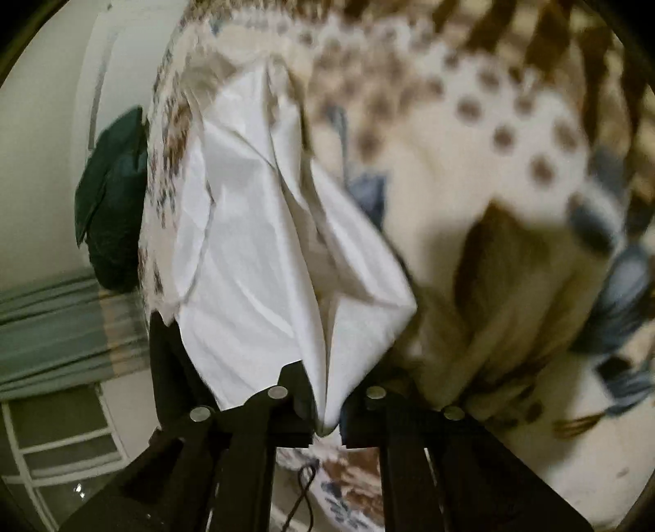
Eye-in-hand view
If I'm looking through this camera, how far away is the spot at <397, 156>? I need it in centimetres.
approximately 8.8 centimetres
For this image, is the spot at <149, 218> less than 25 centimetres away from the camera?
no
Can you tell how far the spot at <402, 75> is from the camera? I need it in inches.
approximately 2.8 inches
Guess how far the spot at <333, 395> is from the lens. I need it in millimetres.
approximately 87 millimetres
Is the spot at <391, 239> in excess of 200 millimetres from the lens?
no
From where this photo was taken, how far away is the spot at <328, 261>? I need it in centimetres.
approximately 11.6 centimetres
